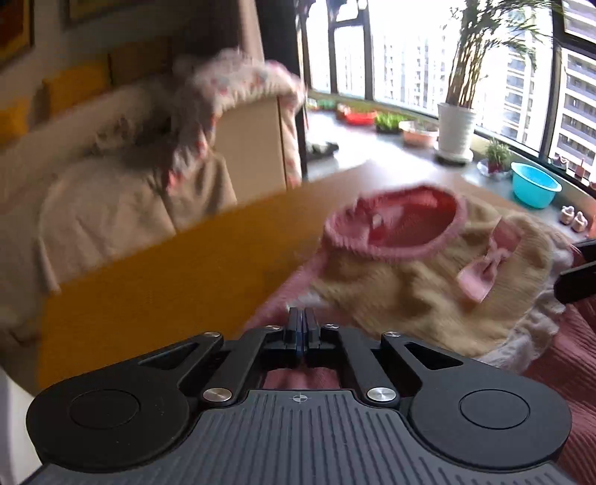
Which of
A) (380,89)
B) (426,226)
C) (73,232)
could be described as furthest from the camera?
(380,89)

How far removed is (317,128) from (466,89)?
1.457m

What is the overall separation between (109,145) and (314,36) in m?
3.176

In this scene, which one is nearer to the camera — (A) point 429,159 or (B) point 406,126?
(A) point 429,159

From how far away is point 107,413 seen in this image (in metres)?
0.046

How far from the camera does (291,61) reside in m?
1.146

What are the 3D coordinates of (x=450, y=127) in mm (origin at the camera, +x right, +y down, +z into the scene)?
(1024, -793, 1541)

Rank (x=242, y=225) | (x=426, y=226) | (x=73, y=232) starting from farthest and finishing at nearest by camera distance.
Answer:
(x=73, y=232)
(x=242, y=225)
(x=426, y=226)

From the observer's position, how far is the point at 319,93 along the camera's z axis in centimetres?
329.5

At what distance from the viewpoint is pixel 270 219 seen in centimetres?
31.1

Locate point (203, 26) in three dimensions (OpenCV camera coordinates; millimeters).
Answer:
(-462, -1064, 979)

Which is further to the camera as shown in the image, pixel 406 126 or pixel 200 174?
pixel 406 126

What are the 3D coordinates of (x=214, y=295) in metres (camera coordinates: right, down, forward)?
(-0.071, 0.042, 0.226)

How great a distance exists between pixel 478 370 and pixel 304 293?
0.400ft

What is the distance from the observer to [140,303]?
221 millimetres

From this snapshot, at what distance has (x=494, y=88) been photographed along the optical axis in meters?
1.403

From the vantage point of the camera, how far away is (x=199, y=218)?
819mm

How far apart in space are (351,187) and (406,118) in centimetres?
237.5

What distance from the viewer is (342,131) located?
7.826 ft

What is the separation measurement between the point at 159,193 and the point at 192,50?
0.827 metres

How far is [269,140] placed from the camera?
823mm

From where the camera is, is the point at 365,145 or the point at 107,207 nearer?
the point at 107,207

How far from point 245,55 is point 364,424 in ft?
3.685
